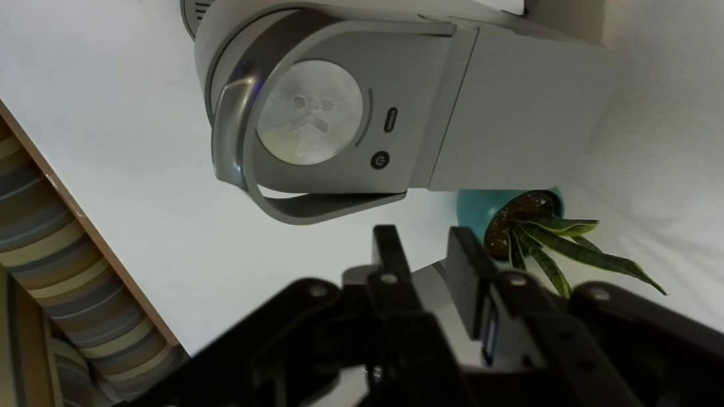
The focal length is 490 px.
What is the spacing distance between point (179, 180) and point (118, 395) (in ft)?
1.565

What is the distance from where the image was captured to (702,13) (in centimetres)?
66.8

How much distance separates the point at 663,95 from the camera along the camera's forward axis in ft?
2.492

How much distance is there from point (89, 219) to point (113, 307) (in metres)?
0.187

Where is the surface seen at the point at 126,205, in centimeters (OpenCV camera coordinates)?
(-29.4, 0.3, 59.9)

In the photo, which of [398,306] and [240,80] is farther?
[240,80]

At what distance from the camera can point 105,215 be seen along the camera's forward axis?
0.597 meters

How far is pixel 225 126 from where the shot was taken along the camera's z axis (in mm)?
219

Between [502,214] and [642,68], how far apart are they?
338 mm

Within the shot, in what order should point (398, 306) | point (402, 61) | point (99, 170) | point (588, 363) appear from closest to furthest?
1. point (588, 363)
2. point (398, 306)
3. point (402, 61)
4. point (99, 170)

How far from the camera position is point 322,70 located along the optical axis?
254 millimetres

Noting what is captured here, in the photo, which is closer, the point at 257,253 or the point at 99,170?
the point at 99,170

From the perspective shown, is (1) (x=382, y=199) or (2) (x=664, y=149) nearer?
(1) (x=382, y=199)

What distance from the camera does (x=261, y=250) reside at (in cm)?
70.4

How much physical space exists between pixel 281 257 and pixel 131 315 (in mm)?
259

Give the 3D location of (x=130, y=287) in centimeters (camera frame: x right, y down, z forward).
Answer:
(-33.6, 12.1, 69.6)

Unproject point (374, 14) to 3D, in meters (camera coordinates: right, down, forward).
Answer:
(0.006, -0.098, 0.253)

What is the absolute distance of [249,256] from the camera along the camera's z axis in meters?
0.704

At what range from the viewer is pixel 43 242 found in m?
0.631

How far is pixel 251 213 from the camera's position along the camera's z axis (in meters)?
0.666

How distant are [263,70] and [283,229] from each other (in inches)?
19.52

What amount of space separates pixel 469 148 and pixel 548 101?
60 mm

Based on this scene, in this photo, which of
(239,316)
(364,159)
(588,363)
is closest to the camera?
(588,363)
